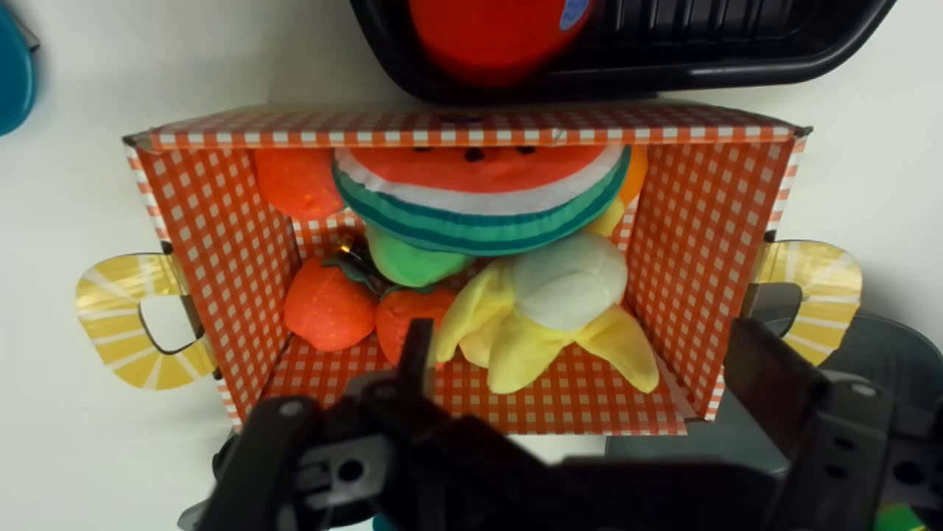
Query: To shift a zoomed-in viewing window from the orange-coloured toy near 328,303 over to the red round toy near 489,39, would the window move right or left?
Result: right
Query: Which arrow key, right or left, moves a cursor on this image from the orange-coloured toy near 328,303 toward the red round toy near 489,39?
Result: right
